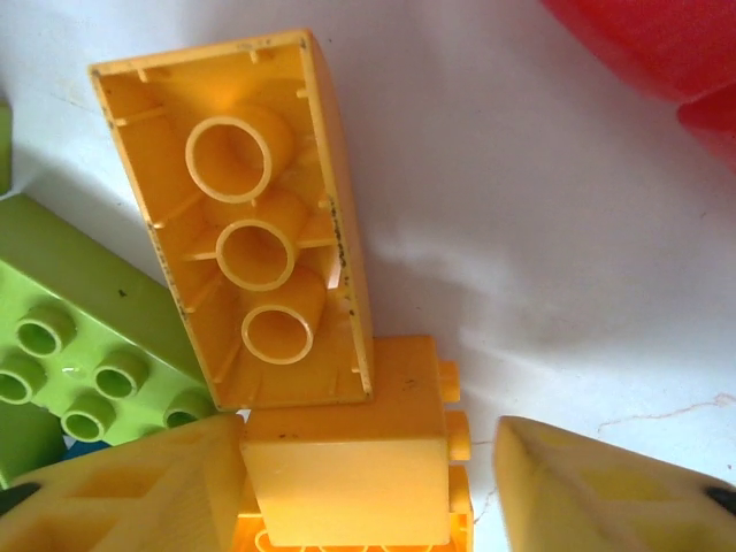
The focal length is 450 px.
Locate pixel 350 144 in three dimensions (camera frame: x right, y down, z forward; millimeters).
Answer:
(-3, -25, 86)

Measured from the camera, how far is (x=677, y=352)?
105 mm

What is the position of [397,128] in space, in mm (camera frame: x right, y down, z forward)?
(6, -28, 85)

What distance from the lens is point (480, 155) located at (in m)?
0.09

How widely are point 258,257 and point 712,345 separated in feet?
0.34

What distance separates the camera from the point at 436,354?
0.10 metres

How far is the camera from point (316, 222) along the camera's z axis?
0.08 meters

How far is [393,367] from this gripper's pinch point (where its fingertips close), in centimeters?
1.5

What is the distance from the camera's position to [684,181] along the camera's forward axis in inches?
3.40

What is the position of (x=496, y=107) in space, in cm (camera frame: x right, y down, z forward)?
(2.4, -3.1, 8.2)

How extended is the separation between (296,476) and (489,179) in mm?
68

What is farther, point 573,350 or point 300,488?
point 573,350

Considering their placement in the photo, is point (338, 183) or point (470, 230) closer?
point (338, 183)

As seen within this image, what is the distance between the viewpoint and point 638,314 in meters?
0.10

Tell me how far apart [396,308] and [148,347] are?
0.05m

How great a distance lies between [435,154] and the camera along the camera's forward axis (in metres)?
0.09

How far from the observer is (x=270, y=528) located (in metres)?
0.09

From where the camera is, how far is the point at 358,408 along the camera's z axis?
8.6 cm

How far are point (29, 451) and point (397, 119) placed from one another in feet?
0.38

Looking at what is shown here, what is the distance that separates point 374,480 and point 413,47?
0.255ft

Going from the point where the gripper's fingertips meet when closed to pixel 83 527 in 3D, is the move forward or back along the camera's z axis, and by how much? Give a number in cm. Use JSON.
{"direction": "back", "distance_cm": 3.4}

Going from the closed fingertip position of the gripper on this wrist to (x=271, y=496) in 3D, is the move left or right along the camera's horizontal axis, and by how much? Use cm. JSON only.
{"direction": "left", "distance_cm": 2.0}

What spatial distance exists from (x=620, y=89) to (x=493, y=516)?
121mm

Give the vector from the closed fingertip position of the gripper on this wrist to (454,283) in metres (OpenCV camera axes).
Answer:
(0.018, -0.032, 0.005)
